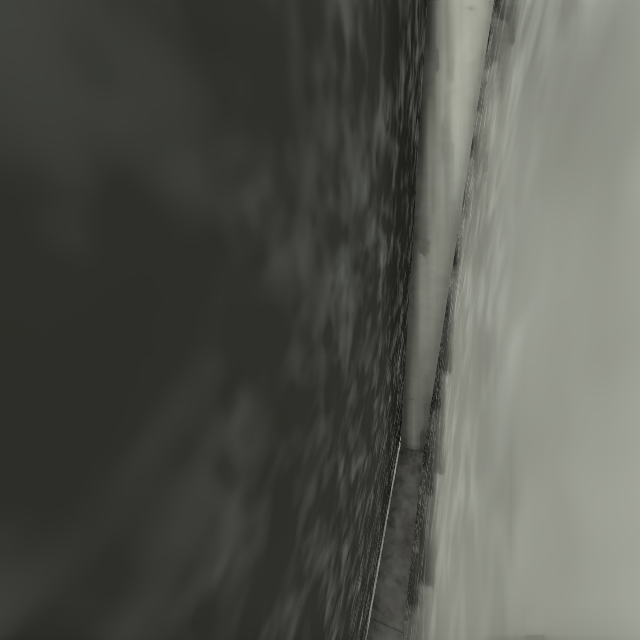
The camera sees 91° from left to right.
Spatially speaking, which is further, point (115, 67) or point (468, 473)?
point (468, 473)

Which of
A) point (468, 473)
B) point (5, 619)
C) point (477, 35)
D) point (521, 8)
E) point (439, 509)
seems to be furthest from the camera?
point (477, 35)

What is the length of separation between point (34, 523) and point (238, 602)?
0.438 ft

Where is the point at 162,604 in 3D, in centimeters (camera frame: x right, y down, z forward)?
(-5.3, 9.6, 10.5)

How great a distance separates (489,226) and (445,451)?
0.219 metres

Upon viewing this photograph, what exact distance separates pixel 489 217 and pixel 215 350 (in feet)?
0.645

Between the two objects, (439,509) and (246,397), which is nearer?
(246,397)

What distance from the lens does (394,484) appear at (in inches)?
50.27

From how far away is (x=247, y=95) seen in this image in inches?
4.49

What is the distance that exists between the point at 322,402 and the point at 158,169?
0.647ft

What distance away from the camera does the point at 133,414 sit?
8.6 centimetres

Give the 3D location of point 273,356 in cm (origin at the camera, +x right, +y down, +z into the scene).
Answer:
(-2.4, 1.9, 15.8)

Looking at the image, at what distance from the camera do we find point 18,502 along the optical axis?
0.063m

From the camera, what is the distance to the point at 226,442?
12.9 cm

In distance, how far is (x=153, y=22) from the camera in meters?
0.077

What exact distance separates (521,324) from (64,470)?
13.0cm

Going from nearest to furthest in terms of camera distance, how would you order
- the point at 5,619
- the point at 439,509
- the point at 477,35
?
the point at 5,619, the point at 439,509, the point at 477,35

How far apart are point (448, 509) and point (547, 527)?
0.638ft

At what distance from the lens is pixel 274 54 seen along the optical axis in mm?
127

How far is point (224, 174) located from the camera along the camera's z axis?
10.8 cm

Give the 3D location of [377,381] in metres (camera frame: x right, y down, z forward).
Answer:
(0.093, 0.100, 0.506)

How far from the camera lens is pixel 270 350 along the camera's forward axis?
0.154 metres

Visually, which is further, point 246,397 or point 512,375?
point 246,397
